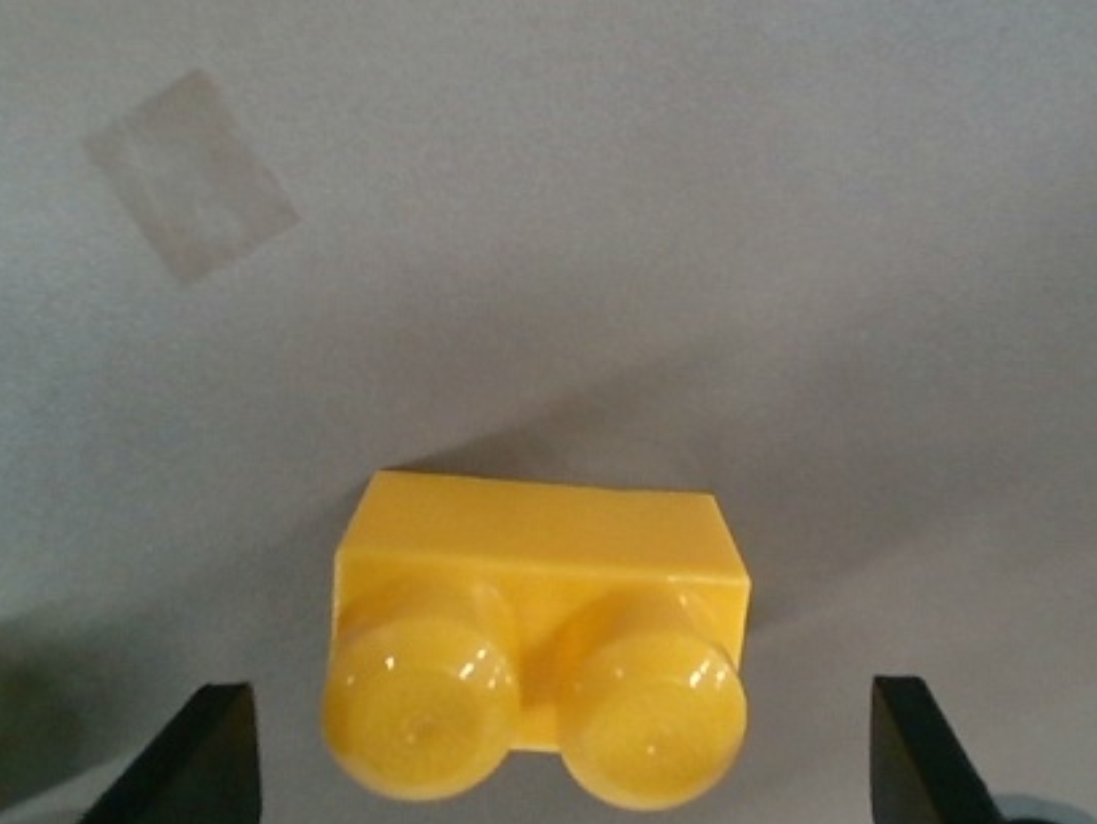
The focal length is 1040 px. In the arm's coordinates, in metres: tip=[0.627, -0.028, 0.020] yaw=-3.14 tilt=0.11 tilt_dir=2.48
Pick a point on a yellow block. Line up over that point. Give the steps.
Yellow block: at (541, 640)
Spot straight below the gripper: (569, 700)
Gap right in the image: about -0.004 m
Gap up in the image: about 0.014 m
Image right, in the arm's axes = (cos(yaw), sin(yaw)) = (cos(-3.14), sin(-3.14)) = (-1.000, -0.002)
Image up, in the arm's axes = (-sin(yaw), cos(yaw)) = (0.002, -1.000)
Move = gap right * image right + gap up * image up = -0.004 * (-1.000, -0.002) + 0.014 * (0.002, -1.000) = (0.004, -0.014) m
Target = tip + move = (0.627, -0.028) + (0.004, -0.014) = (0.631, -0.042) m
Distance to move = sqrt(0.004^2 + (-0.014)^2) = 0.015 m
Lined up before moving (within 0.02 m)? 0.015 < 0.02, so yes
